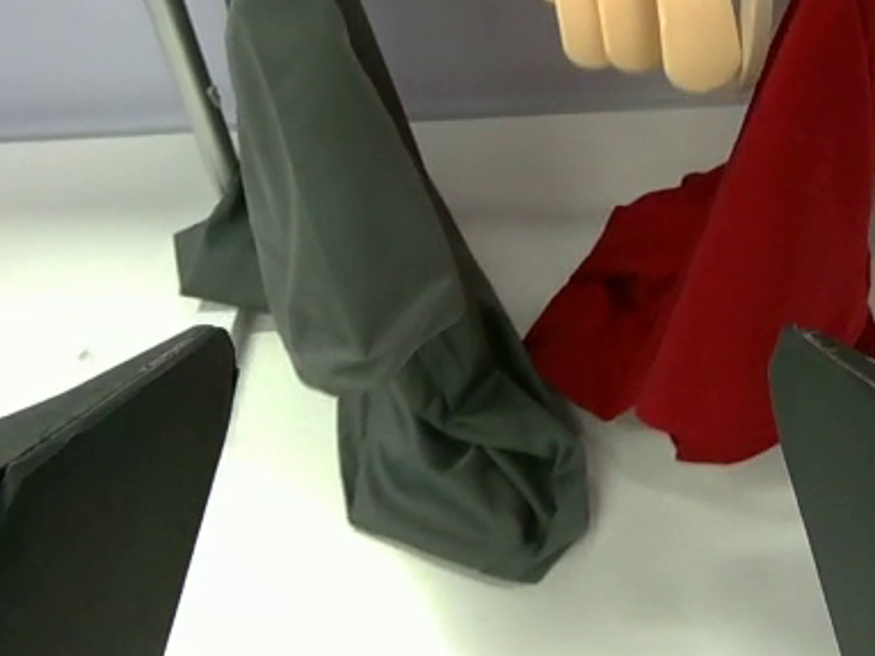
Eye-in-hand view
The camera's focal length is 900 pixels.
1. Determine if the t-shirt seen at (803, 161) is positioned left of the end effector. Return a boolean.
false
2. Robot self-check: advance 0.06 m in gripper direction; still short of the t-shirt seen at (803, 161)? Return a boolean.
true
